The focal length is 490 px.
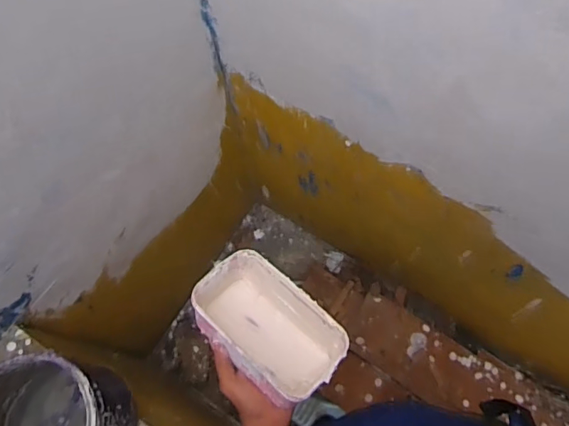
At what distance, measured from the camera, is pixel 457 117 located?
738 millimetres

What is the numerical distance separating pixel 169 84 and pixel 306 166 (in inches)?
17.27

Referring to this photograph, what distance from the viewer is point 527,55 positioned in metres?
0.56

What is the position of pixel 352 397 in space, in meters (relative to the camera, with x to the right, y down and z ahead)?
(0.201, 0.545, 1.460)

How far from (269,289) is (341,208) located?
73.9 centimetres

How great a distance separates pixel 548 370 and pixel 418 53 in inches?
50.47

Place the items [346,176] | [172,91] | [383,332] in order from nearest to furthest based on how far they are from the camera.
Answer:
[172,91], [346,176], [383,332]

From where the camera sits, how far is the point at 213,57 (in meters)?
0.99

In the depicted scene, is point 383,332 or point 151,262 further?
point 383,332

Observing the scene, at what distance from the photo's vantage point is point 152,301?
136.8 centimetres

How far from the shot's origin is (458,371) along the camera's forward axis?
1.50 m

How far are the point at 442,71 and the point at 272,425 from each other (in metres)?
0.50

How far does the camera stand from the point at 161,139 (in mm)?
979

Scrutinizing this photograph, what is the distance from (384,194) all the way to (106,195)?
1.981 feet

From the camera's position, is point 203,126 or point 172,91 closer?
point 172,91

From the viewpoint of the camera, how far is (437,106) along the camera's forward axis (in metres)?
0.73

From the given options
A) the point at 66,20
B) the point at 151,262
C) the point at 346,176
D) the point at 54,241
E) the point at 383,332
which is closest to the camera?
the point at 66,20

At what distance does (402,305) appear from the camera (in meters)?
1.52

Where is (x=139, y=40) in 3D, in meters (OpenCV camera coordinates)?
(-0.225, -0.268, 0.768)

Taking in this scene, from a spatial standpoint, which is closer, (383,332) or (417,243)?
(417,243)

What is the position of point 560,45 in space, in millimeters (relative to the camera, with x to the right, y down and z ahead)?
(293, -178, 525)

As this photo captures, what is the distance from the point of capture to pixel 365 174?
1095 millimetres

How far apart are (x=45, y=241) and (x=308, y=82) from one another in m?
0.54
